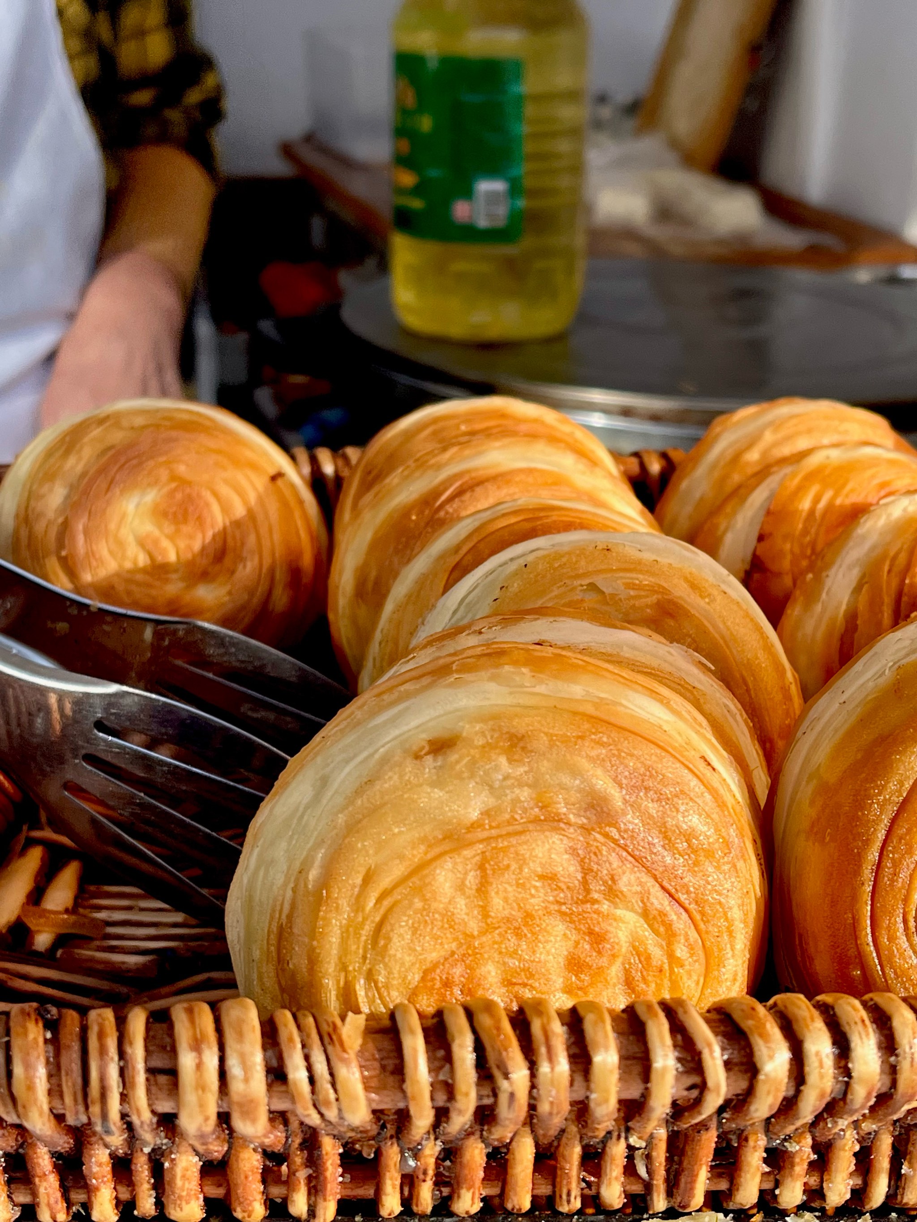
| distance camera to the fork tine located at (193, 735) (metres) | 0.453 |
| approx. length of the layered pastry crust located at (503, 844) (metres) | 0.100 |
